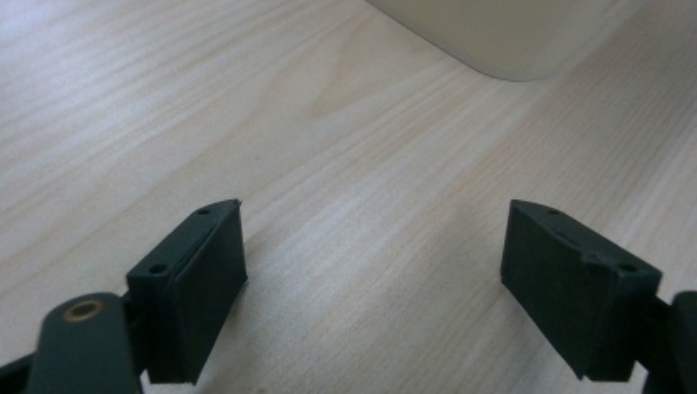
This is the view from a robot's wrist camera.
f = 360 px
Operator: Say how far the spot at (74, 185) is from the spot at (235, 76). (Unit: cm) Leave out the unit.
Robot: 6.6
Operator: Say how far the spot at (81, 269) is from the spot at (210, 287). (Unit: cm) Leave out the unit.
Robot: 5.6
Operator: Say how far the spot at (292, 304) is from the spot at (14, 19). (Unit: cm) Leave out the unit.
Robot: 16.5
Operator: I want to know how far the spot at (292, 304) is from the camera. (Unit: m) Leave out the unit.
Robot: 0.100
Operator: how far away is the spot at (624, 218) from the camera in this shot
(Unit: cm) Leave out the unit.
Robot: 12.2
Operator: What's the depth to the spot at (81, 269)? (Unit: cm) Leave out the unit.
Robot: 10.0
